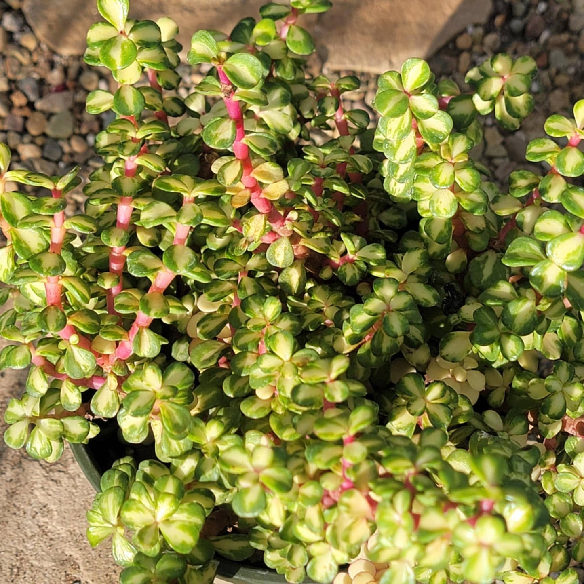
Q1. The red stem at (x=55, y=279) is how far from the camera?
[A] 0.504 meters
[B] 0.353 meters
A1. [B] 0.353 meters

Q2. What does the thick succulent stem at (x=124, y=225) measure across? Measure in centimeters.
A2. 0.4 centimeters

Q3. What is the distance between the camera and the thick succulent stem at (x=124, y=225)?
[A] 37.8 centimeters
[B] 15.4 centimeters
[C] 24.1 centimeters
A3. [A] 37.8 centimeters

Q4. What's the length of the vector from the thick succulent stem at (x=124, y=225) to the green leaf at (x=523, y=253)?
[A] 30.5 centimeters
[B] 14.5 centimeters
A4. [B] 14.5 centimeters

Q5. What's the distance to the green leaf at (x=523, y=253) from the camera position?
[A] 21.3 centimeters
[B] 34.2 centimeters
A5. [B] 34.2 centimeters

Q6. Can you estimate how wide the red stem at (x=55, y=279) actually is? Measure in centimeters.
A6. 0.5 centimeters

